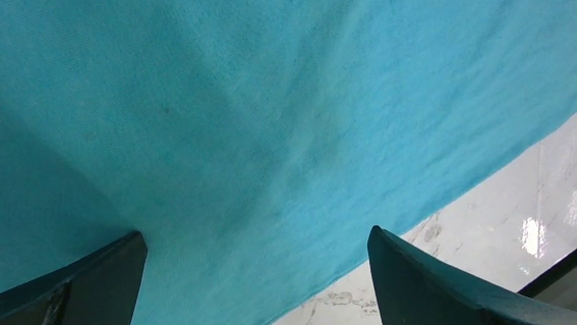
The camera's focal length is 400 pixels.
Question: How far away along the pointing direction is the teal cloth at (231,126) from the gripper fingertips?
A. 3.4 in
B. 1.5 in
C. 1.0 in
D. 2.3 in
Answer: C

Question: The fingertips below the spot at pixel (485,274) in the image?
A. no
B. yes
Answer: A

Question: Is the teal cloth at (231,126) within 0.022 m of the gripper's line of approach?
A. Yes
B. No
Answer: B

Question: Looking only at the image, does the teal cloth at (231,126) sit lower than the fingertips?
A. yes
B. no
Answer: B

